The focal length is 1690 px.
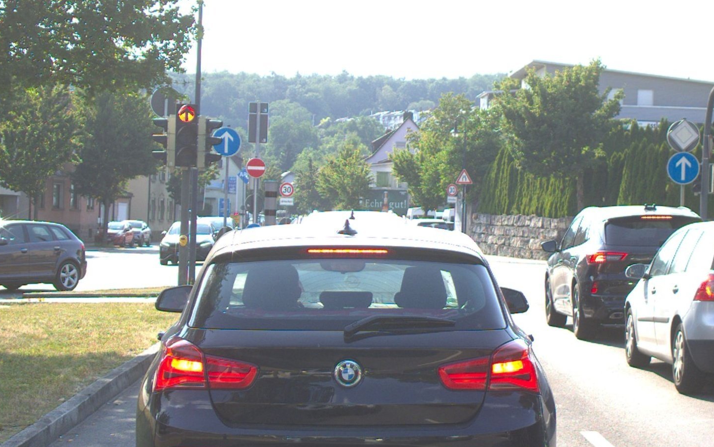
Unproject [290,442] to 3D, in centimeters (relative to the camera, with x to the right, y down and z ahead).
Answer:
(-25, 83, 646)

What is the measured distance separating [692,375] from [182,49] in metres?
7.51

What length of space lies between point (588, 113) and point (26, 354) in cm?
4835

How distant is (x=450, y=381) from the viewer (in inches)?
251

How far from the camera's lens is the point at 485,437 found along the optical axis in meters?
6.47

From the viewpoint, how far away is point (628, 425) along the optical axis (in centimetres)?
1222

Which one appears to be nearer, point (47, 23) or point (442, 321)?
point (442, 321)

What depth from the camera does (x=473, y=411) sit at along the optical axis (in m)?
6.49

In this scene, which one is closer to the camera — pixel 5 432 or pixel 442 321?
pixel 442 321

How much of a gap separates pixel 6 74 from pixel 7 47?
46cm

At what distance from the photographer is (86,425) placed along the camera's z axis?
1159 centimetres

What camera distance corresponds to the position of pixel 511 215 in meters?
80.0

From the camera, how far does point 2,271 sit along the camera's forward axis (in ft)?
105

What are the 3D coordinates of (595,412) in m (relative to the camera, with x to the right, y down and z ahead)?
(1.82, 1.43, 12.90)

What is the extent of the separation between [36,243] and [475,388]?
88.9 ft

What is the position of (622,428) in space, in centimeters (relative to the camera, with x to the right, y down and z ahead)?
(187, 143, 1187)

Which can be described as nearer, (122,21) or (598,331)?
(122,21)

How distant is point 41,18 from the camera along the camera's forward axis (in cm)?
1700

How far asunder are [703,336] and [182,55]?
25.0 feet

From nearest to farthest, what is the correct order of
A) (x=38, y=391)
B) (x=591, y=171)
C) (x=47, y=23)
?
(x=38, y=391)
(x=47, y=23)
(x=591, y=171)

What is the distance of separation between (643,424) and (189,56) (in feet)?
26.5

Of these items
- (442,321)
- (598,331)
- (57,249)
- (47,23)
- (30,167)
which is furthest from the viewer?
(30,167)

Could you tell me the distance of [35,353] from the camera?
16253 mm
